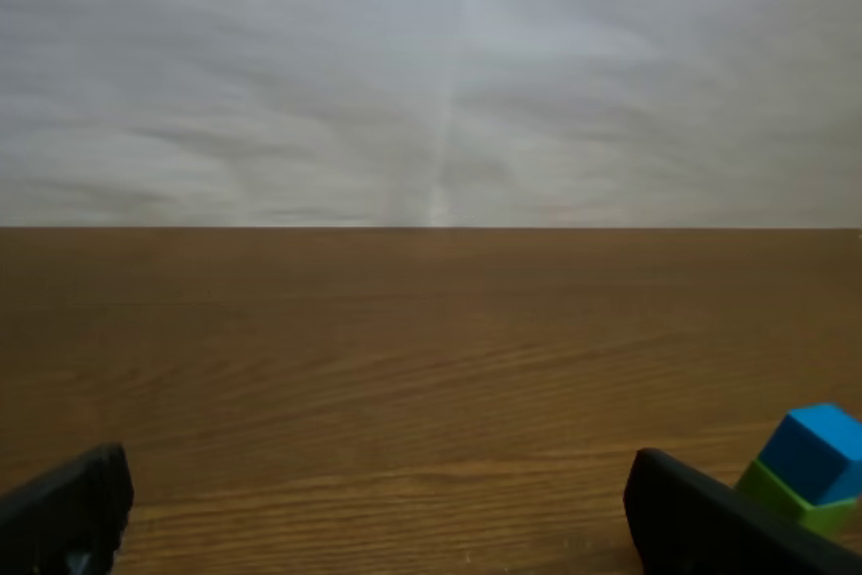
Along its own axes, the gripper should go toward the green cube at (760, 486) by 167 millimetres to the right and 107 millimetres down.
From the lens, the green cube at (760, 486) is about 229 millimetres away.
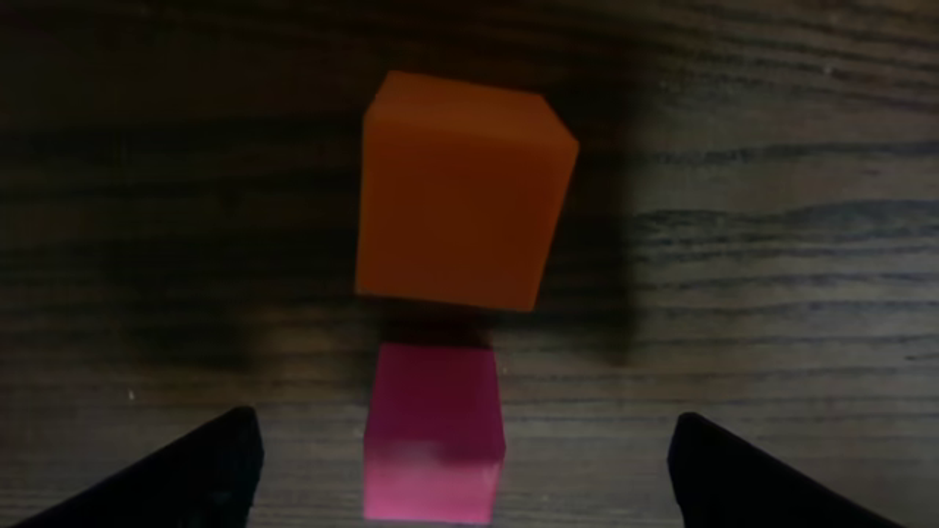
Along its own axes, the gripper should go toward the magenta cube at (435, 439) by 4 millimetres to the left and 10 millimetres up.
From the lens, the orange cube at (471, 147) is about 55 millimetres away.
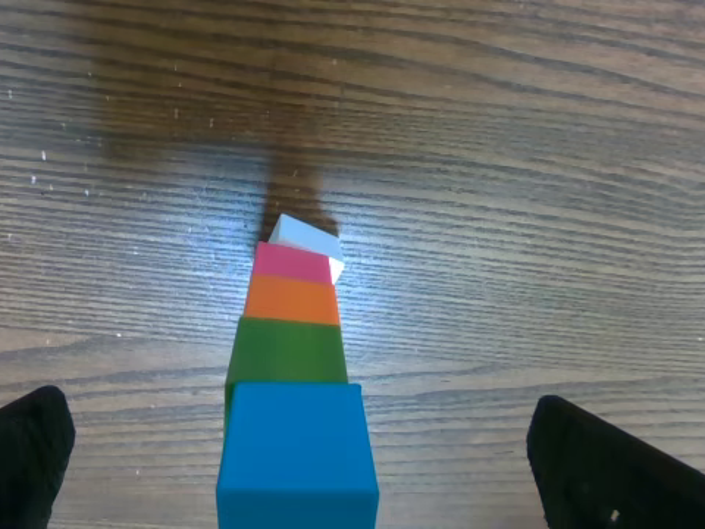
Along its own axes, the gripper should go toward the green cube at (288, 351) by 3 millimetres to the left and 4 millimetres up.
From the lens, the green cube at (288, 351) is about 112 millimetres away.
